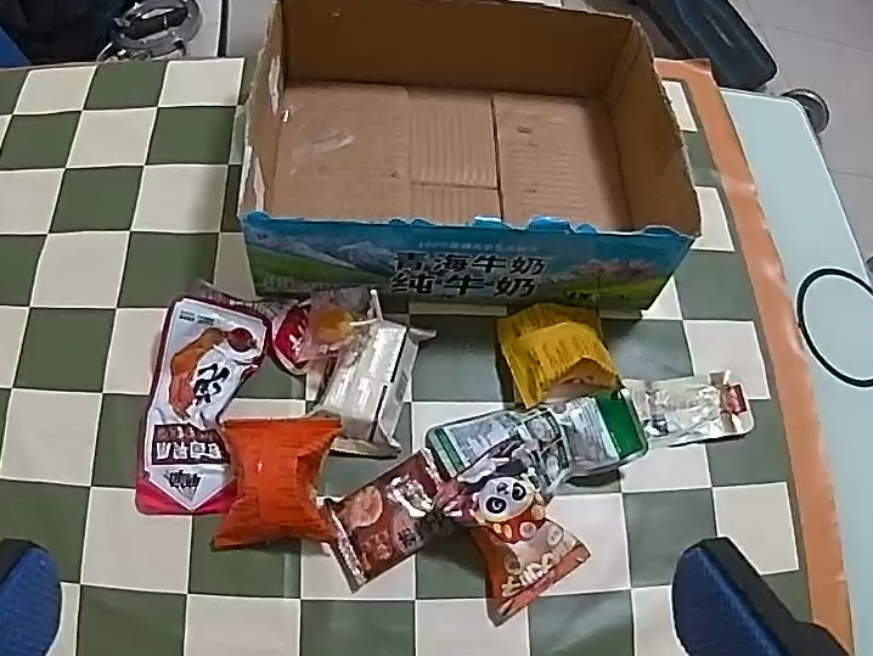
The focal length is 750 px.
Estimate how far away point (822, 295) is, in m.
0.628
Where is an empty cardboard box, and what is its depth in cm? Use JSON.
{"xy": [457, 145], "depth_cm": 66.9}
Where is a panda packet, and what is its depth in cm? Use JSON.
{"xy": [500, 504], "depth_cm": 48.9}
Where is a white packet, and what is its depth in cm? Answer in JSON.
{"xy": [366, 382], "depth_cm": 53.6}
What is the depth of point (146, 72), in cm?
71.3
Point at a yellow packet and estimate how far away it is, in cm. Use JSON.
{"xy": [557, 354], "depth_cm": 54.6}
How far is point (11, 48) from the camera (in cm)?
100.3
